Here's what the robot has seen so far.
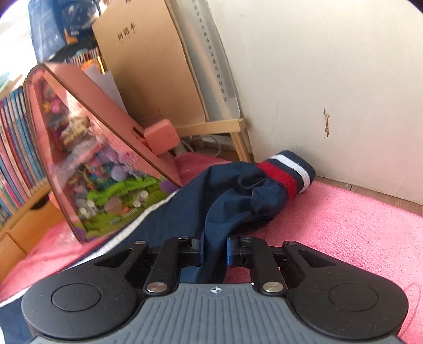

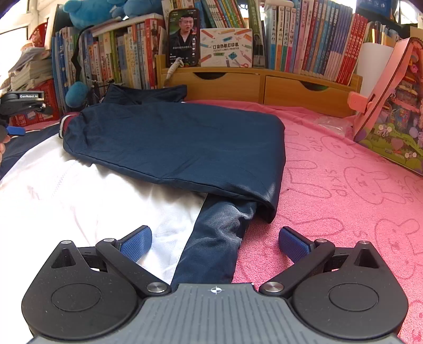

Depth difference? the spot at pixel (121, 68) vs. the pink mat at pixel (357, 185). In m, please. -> Roughly 0.234 m.
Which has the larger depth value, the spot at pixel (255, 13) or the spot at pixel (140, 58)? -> The spot at pixel (140, 58) is further.
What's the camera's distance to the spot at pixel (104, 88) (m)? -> That's 0.442 m.
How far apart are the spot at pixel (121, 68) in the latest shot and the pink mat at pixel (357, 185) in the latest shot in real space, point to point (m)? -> I'd say 0.589 m.
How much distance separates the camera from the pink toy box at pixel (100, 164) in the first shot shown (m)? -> About 0.202 m from the camera.
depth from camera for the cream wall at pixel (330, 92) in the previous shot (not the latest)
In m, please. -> Roughly 0.139 m.
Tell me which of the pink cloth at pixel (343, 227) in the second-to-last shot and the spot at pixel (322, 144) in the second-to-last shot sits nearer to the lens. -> I'd say the pink cloth at pixel (343, 227) in the second-to-last shot.
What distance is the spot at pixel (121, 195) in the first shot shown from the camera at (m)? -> Estimated at 0.220 m.
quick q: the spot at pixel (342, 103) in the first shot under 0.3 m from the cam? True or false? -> true
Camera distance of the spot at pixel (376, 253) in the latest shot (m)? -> That's 0.064 m.
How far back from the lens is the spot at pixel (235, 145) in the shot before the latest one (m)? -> I'd estimate 0.255 m.
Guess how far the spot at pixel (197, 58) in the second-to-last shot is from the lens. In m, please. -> Roughly 0.207 m.
